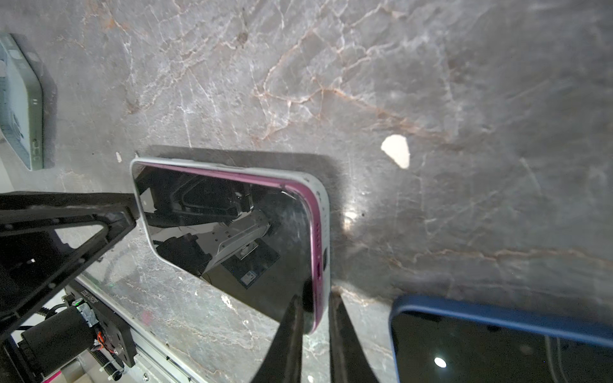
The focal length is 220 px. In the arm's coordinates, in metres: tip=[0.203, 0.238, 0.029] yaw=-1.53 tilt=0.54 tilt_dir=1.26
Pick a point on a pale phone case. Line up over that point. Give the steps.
Pale phone case: pixel (326, 232)
Spot straight below the gripper: (315, 302)
Gap right in the image ≈ 0.000 m
Gap up in the image ≈ 0.028 m
Image right, in the arm's axes = (cos(yaw), sin(yaw)) = (cos(-1.53), sin(-1.53)) = (0.041, -0.999)
Image up, in the arm's axes = (-sin(yaw), cos(yaw)) = (0.999, 0.041)
Move = gap right · image right + gap up · image up = 0.000 · (0.041, -0.999) + 0.028 · (0.999, 0.041) = (0.028, 0.001) m
Goal = tip + move = (0.203, 0.238) + (0.028, 0.001) = (0.231, 0.239) m
Length of the move = √(0.028² + 0.001²) = 0.028 m
Already lined up (within 0.02 m)? 0.028 ≥ 0.02, so no
